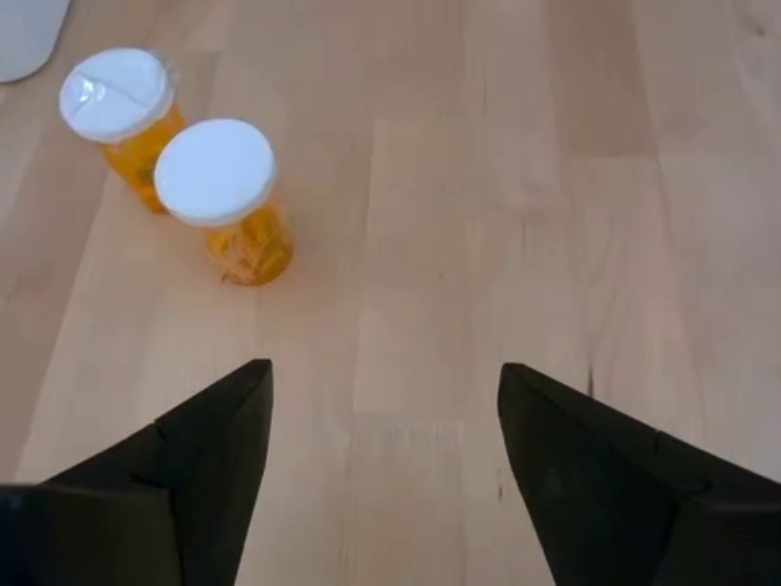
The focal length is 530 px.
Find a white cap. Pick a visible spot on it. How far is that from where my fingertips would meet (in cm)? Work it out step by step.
Where the fingertips would meet: at (388, 390), depth: about 11.0 cm
White cap: at (116, 90), depth: about 21.5 cm
Forward = object depth - fingertip depth = 21.5 - 11.0 = 10.5 cm
Right of the fingertips: about -10.2 cm
Down from the fingertips: about -10.5 cm
Distance = sqrt(forward^2 + right^2 + down^2) = sqrt(10.5^2 + (-10.2)^2 + (-10.5)^2) = 18.0 cm
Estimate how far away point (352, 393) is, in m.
0.22
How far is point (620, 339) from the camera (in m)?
0.23
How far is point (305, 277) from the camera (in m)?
0.25
